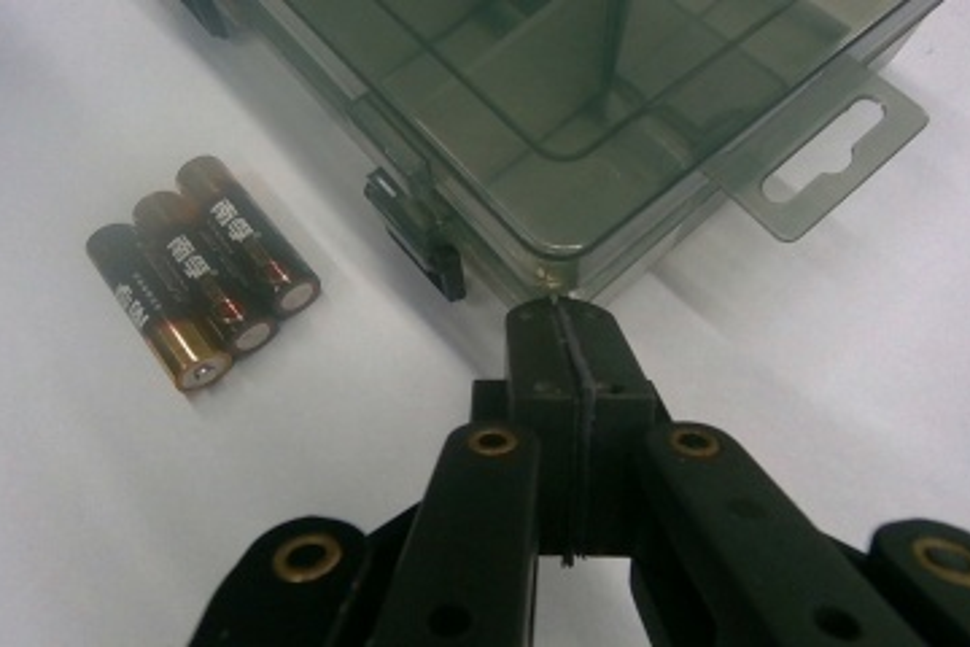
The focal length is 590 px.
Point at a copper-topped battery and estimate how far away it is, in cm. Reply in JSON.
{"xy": [249, 235], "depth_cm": 14.5}
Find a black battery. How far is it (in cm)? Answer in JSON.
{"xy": [179, 335], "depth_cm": 13.9}
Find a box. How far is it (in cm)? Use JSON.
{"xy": [650, 87], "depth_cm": 11.5}
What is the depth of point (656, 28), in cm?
12.1
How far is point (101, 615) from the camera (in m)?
0.134
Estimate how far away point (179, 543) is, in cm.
13.8
